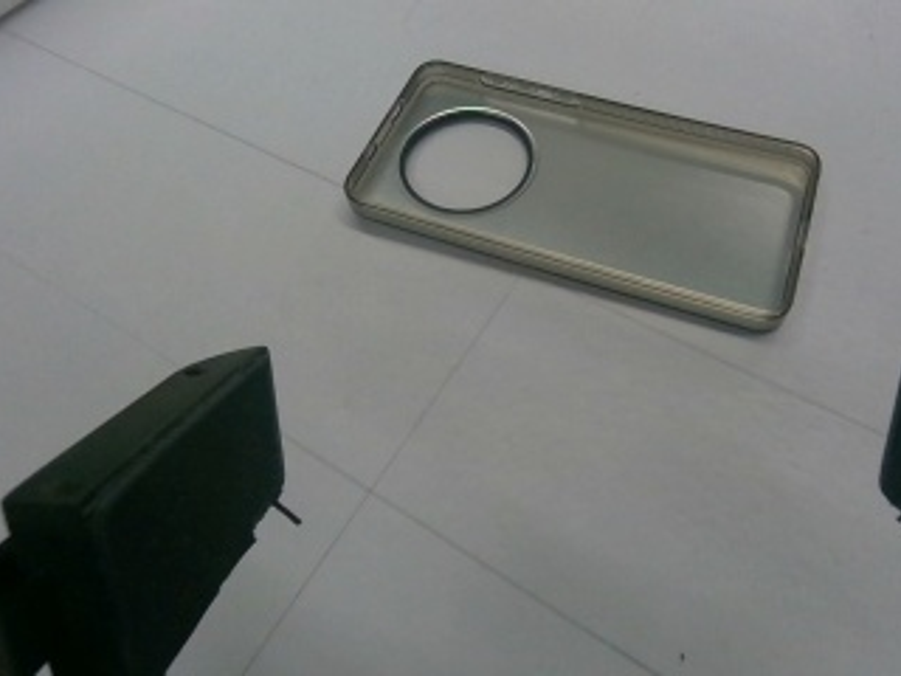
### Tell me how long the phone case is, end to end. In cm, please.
about 17.5 cm

